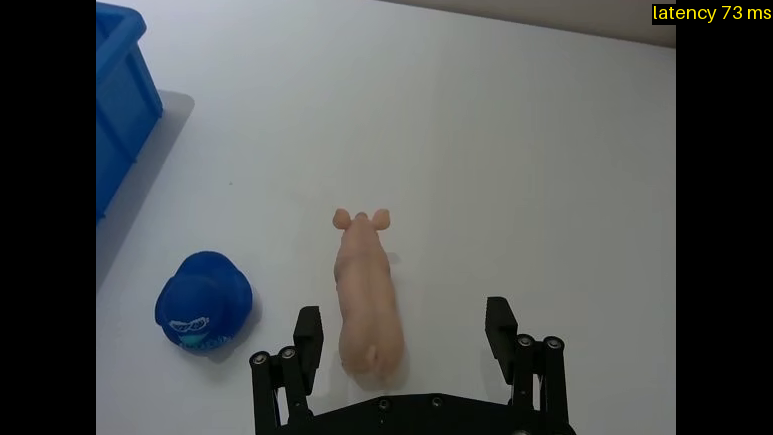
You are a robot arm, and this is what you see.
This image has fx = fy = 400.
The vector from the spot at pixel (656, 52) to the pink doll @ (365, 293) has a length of 46.4 cm.
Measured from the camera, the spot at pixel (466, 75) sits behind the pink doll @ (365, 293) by 19.2 cm.
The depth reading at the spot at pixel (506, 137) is 32.8 cm.
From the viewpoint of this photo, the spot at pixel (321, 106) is 32.7 cm away.
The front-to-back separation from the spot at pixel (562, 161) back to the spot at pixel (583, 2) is 11.4 cm.
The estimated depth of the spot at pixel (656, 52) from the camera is 43.8 cm.
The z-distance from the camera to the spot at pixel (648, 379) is 22.1 cm.
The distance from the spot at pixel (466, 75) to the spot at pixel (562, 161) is 12.7 cm.
